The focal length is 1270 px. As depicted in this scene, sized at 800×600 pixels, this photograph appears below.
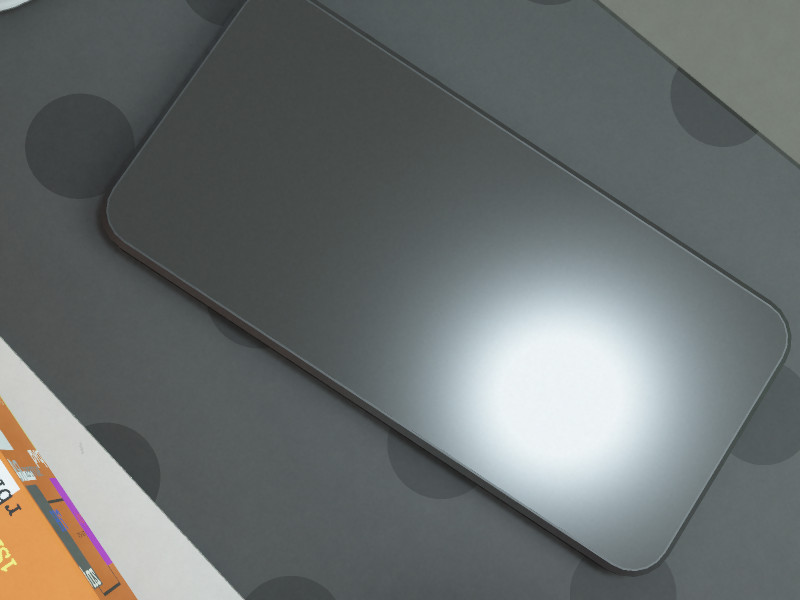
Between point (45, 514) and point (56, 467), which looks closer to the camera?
point (45, 514)

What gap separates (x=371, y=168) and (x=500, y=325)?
0.162 feet

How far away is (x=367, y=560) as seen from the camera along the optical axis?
305 millimetres

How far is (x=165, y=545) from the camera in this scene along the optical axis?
11.77 inches

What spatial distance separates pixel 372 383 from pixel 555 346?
0.04 meters

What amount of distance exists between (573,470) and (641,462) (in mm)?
17

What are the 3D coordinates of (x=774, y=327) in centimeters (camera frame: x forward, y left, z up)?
(31.2, -9.2, -0.7)

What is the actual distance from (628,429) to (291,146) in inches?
4.18

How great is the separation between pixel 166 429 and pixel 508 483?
0.272 ft

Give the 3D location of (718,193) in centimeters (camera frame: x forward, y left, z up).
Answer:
(32.3, -8.1, 2.7)

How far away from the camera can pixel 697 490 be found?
305 millimetres

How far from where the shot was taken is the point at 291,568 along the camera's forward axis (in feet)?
0.99

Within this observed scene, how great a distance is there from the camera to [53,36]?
0.31 meters

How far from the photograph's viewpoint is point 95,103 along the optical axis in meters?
0.31

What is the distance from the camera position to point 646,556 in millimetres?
302

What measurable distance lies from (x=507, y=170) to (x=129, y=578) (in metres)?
0.13

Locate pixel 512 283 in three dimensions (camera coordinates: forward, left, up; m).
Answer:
(0.308, -0.027, 0.004)

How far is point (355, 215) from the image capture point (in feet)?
1.01

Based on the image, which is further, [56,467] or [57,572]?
[56,467]

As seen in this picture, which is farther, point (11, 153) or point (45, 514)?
point (11, 153)

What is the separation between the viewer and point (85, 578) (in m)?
0.26
